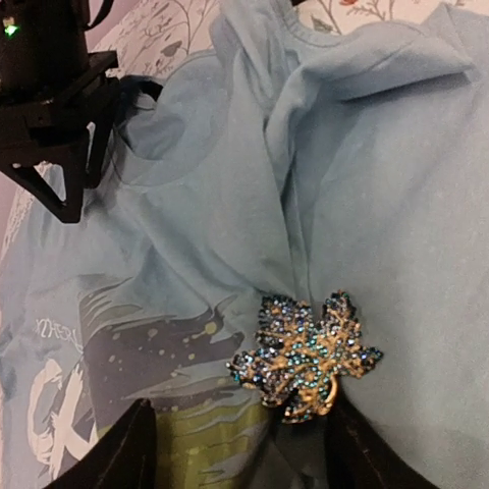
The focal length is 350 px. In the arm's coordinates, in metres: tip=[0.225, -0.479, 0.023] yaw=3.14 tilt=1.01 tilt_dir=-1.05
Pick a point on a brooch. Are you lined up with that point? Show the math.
Brooch: pixel (301, 356)
Going straight down, the gripper lands at: (241, 415)
Error right in the image ≈ 0.018 m
Error up in the image ≈ 0.017 m
Image right, in the arm's axes = (cos(yaw), sin(yaw)) = (cos(3.14), sin(3.14)) = (-1.000, 0.002)
Image up, in the arm's axes = (-sin(yaw), cos(yaw)) = (-0.002, -1.000)
Move = error right × image right + error up × image up = 0.018 × (-1.000, 0.002) + 0.017 × (-0.002, -1.000) = (-0.018, -0.017) m
Goal = tip + move = (0.225, -0.479) + (-0.018, -0.017) = (0.207, -0.496) m
Distance to move = √((-0.018)² + (-0.017)²) = 0.025 m
Lined up (within 0.02 m)? 0.025 ≥ 0.02, so no
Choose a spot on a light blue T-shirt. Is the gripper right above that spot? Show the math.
Light blue T-shirt: pixel (380, 162)
Going straight down, the gripper lands at: (241, 415)
Error right in the image ≈ 0.047 m
Error up in the image ≈ 0.077 m
Image right, in the arm's axes = (cos(yaw), sin(yaw)) = (cos(3.14), sin(3.14)) = (-1.000, 0.002)
Image up, in the arm's axes = (-sin(yaw), cos(yaw)) = (-0.002, -1.000)
Move = error right × image right + error up × image up = 0.047 × (-1.000, 0.002) + 0.077 × (-0.002, -1.000) = (-0.047, -0.077) m
Goal = tip + move = (0.225, -0.479) + (-0.047, -0.077) = (0.178, -0.556) m
Distance to move = √((-0.047)² + (-0.077)²) = 0.090 m
Lined up (within 0.02 m)? 0.090 ≥ 0.02, so no
